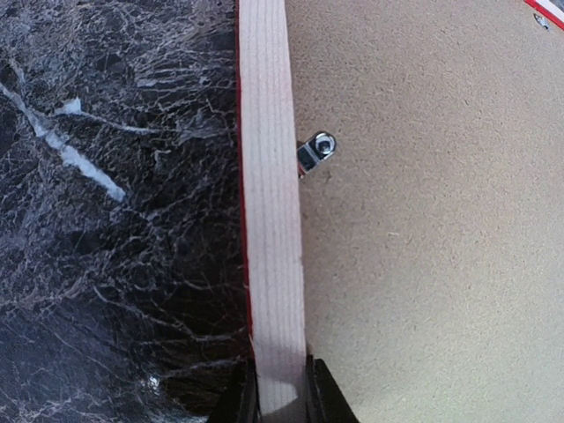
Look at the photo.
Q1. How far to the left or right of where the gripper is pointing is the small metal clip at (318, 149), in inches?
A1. 0.5 inches to the right.

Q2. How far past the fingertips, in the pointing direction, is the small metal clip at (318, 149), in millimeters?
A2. 36 millimeters.

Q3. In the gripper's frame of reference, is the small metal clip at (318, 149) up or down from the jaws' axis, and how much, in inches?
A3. 2.6 inches up.

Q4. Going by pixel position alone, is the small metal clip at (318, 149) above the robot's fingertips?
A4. Yes.

